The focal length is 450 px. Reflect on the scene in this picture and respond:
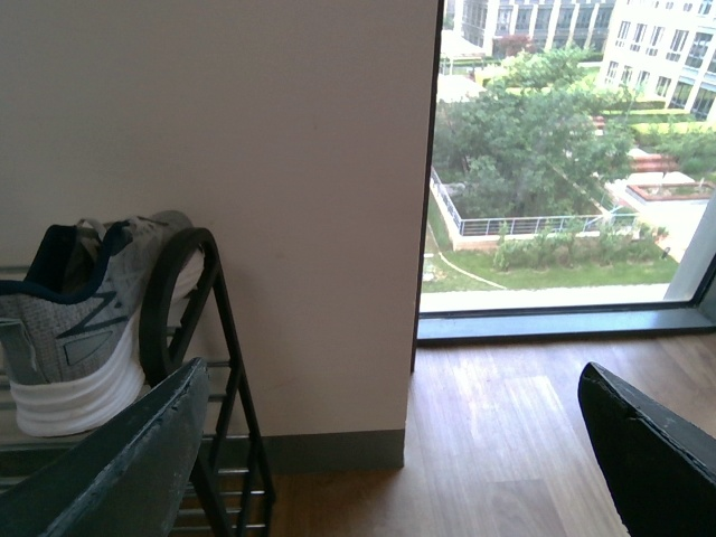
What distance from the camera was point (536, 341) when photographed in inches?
43.11

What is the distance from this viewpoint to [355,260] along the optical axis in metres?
0.54

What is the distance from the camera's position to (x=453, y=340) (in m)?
1.06

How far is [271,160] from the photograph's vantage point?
0.46m

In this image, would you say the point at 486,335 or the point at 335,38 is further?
the point at 486,335

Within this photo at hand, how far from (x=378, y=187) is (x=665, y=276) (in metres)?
0.95

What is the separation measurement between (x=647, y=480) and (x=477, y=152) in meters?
0.84

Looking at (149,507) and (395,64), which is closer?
(149,507)

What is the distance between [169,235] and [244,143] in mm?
120

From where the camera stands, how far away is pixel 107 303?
28.8cm

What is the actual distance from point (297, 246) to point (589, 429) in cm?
44.0

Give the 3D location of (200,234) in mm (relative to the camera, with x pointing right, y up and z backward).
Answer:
(-151, 38, -427)

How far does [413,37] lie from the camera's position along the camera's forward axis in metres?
0.41

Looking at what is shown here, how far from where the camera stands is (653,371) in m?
1.00

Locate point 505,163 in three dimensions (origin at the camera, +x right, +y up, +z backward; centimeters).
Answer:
(28.9, 21.7, -87.7)

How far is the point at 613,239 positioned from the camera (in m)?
1.01

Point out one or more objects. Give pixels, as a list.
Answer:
- floor-level window (559, 158)
